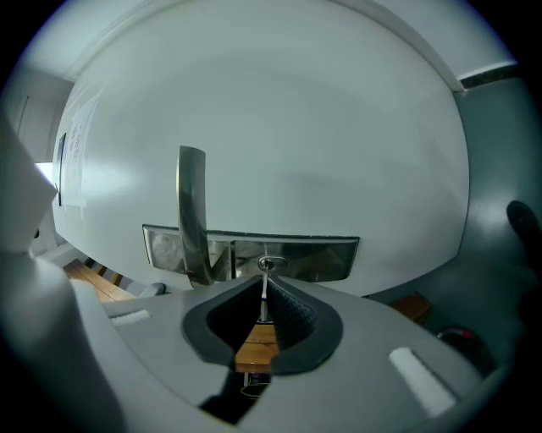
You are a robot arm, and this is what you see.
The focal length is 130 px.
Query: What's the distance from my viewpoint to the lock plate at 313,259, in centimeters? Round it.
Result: 17cm
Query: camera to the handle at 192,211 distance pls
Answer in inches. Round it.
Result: 4in
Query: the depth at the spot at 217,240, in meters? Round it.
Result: 0.15m
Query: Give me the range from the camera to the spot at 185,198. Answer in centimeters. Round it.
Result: 8cm
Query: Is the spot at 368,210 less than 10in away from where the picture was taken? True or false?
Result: true
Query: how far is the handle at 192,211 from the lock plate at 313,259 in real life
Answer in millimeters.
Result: 158mm
